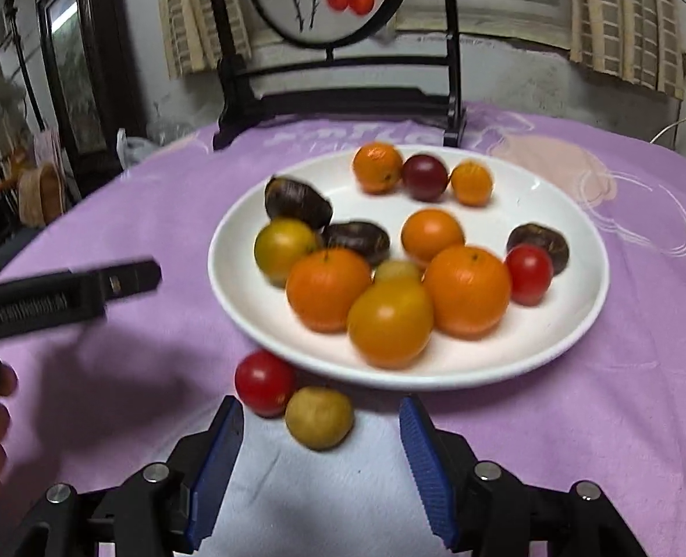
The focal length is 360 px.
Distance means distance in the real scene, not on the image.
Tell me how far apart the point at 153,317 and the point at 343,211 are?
0.166 m

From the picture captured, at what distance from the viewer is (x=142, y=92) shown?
4.271ft

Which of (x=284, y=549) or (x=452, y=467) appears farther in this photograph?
(x=284, y=549)

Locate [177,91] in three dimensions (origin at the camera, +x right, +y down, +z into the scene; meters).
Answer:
(-0.679, -0.809, 1.247)

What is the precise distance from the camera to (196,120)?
129.5 cm

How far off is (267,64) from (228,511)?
1.289 meters

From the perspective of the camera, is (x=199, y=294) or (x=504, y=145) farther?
(x=504, y=145)

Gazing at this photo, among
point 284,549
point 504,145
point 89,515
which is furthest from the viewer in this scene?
point 504,145

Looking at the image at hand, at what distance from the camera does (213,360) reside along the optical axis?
0.618ft

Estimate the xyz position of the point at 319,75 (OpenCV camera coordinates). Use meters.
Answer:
(-0.069, -0.671, 1.044)

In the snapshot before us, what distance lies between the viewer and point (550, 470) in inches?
4.70

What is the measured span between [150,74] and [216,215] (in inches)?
56.92

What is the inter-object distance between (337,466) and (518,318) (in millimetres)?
123

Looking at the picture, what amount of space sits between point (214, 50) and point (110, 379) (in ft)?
3.849

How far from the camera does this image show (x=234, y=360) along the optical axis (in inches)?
7.36

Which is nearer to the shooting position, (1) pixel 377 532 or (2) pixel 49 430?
(1) pixel 377 532

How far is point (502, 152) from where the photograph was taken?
36.6cm

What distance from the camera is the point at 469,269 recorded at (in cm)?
15.9

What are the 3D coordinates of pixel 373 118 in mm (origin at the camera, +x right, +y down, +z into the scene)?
(46, -234, 486)

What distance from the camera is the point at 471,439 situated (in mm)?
138

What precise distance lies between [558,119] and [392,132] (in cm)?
27.7

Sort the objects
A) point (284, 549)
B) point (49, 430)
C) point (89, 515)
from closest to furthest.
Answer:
point (89, 515) → point (284, 549) → point (49, 430)

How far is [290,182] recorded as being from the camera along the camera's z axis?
20.9cm
